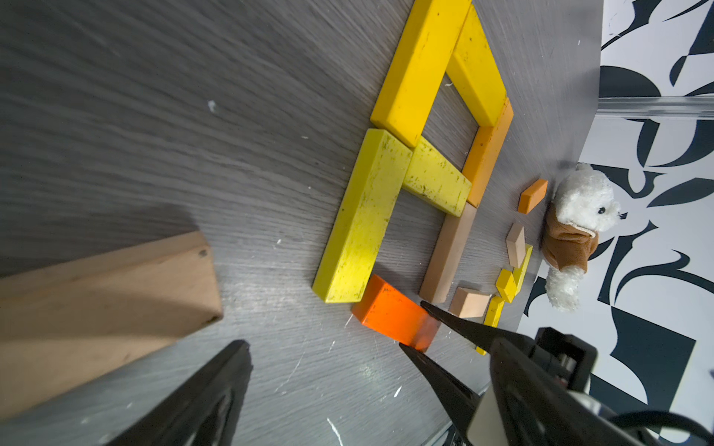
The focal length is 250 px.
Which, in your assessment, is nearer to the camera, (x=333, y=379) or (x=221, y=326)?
(x=221, y=326)

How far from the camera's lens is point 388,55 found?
132mm

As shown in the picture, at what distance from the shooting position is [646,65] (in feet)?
1.800

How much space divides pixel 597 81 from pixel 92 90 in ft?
2.707

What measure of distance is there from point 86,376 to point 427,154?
0.163 metres

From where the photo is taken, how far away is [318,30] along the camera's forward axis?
0.103 meters

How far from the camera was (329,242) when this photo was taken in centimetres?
13.5

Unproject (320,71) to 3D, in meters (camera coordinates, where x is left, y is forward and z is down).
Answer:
(0.018, 0.109, -0.059)

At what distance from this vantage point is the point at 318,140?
11.7 centimetres

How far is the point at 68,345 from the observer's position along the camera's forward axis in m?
0.065

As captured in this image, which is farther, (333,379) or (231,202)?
(333,379)

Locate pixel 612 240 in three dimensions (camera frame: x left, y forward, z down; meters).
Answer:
(-0.648, 0.645, 0.062)

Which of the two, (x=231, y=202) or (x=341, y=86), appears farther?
(x=341, y=86)

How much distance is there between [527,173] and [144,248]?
16.96 inches

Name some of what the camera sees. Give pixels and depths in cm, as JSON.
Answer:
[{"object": "tan plank", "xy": [448, 255], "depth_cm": 21.3}, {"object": "yellow-green plank", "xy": [358, 219], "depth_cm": 12.9}]

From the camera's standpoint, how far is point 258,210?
106 millimetres

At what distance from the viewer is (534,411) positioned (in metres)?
0.071

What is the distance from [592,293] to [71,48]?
926 millimetres
